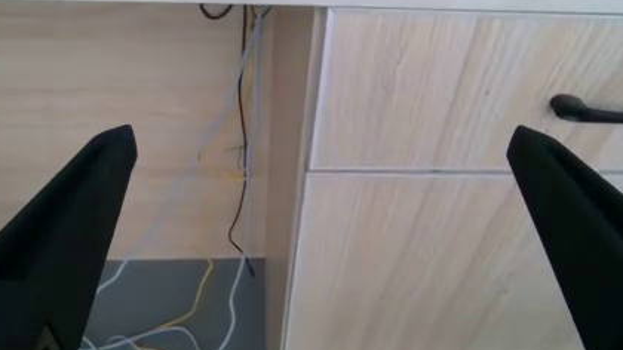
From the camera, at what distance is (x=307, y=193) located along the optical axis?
379 mm

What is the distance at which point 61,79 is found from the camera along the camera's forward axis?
2.702 ft

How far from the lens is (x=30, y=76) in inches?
32.06

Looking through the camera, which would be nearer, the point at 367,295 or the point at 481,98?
the point at 481,98

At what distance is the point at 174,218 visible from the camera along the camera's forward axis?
3.569 feet

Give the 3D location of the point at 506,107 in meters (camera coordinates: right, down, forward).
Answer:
(0.131, -0.046, 0.336)

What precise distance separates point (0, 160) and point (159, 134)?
326mm

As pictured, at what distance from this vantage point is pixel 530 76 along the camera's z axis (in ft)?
1.050

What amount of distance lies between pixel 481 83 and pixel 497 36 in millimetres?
34

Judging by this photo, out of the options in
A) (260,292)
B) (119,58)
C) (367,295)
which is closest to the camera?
(367,295)

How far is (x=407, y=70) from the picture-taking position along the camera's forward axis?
308 millimetres

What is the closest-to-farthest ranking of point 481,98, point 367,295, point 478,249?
point 481,98 → point 478,249 → point 367,295

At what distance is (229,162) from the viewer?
973 millimetres

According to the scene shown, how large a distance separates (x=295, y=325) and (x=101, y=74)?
56.4 centimetres

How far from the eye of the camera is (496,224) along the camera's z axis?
1.403ft

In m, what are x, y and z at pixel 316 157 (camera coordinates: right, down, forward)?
(0.003, -0.012, 0.352)

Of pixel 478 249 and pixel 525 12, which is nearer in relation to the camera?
pixel 525 12

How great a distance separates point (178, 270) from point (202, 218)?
0.163 metres

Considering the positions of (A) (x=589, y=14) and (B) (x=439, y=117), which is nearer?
(A) (x=589, y=14)

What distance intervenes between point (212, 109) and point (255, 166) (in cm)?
14.5

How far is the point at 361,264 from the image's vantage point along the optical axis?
45.3 cm

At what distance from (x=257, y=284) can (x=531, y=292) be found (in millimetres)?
738

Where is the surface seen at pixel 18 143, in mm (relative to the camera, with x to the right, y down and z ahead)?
(-561, -61, 911)
